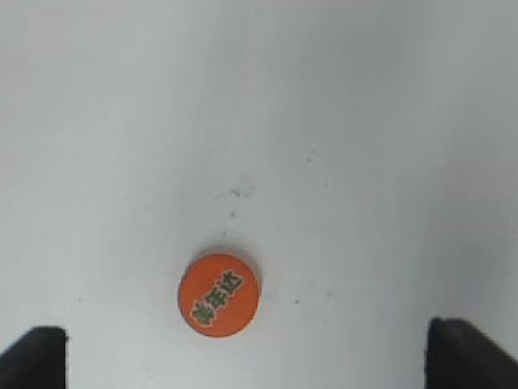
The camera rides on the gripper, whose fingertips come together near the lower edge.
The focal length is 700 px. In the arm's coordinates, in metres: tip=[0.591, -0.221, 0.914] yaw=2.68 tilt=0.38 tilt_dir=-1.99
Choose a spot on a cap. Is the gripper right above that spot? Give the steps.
Cap: at (219, 289)
Spot straight below the gripper: (251, 290)
Error right in the image ≈ -0.011 m
Error up in the image ≈ 0.000 m
Image right, in the arm's axes = (cos(yaw), sin(yaw)) = (cos(2.68), sin(2.68)) = (-0.895, 0.445)
Image up, in the arm's axes = (-sin(yaw), cos(yaw)) = (-0.445, -0.895)
Move = error right × image right + error up × image up = -0.011 × (-0.895, 0.445) + 0.000 × (-0.445, -0.895) = (0.010, -0.005) m
Target = tip + move = (0.591, -0.221) + (0.010, -0.005) = (0.601, -0.226) m
Length of the move = √(0.010² + (-0.005)²) = 0.011 m
Lined up (within 0.02 m)? 0.011 < 0.02, so yes
